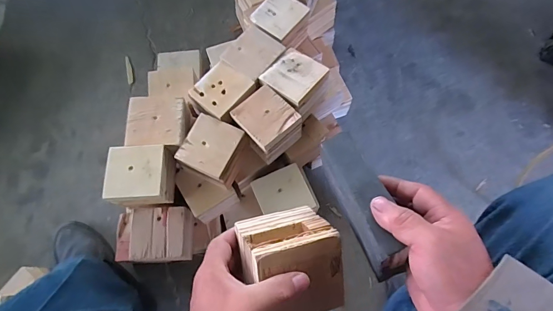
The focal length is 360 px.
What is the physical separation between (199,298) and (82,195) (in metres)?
0.62

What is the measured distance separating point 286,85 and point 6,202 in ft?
2.40

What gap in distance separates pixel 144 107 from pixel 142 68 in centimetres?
38.3

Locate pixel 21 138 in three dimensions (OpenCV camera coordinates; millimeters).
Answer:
(-634, -44, 904)

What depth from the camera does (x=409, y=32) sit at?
97.0 cm

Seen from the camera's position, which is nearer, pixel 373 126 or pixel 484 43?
pixel 373 126

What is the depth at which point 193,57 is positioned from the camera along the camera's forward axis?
87.3 centimetres

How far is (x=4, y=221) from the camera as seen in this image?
84.7 centimetres

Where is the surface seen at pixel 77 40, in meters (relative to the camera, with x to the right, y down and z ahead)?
(-0.550, -0.317, 1.002)

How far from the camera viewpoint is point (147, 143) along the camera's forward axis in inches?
24.28

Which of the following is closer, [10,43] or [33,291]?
[33,291]

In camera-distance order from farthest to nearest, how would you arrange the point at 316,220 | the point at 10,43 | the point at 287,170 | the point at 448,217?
1. the point at 10,43
2. the point at 287,170
3. the point at 316,220
4. the point at 448,217

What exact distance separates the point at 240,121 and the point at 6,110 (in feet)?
2.38

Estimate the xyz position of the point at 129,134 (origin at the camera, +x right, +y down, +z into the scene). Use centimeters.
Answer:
(-25.2, -3.7, 62.4)

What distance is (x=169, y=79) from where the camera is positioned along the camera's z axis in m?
0.76

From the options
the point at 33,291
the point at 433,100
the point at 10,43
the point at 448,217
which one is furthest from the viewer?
the point at 10,43

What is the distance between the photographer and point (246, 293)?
1.067ft

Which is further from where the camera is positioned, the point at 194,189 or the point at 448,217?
the point at 194,189

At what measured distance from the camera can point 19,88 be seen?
971 mm

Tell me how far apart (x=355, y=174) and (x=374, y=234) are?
6.4 centimetres

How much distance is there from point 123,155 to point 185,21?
1.825 feet

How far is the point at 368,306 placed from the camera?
71.3 centimetres

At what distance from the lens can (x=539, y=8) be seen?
3.257 ft
